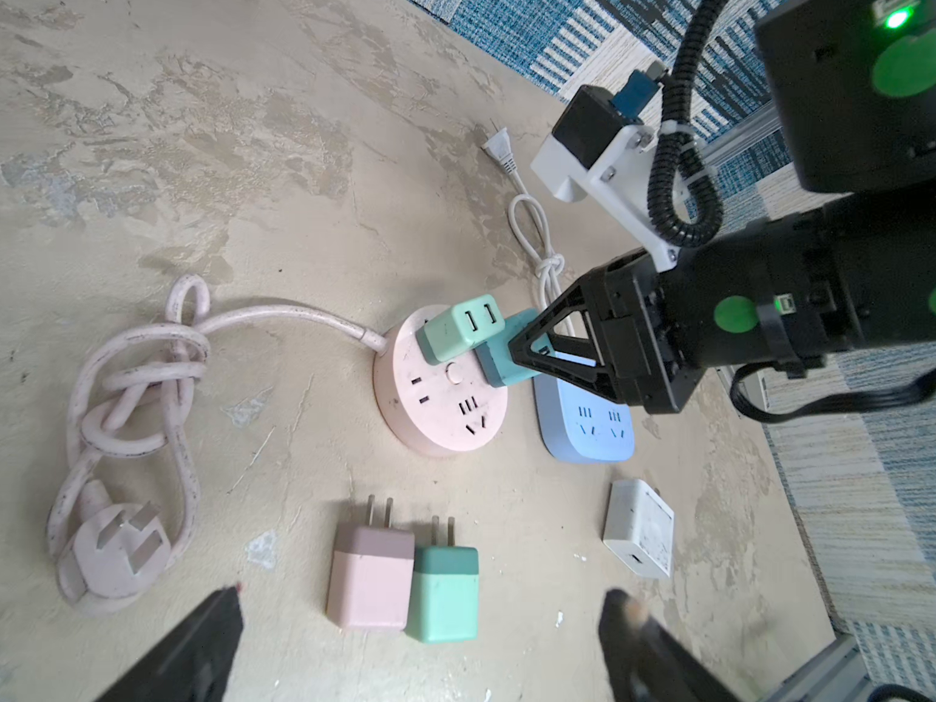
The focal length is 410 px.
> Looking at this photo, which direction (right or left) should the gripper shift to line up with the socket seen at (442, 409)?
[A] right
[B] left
A
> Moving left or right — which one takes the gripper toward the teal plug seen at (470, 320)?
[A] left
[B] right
B
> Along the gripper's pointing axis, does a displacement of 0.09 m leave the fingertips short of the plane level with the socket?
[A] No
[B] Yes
B
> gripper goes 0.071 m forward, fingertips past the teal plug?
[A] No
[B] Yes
A
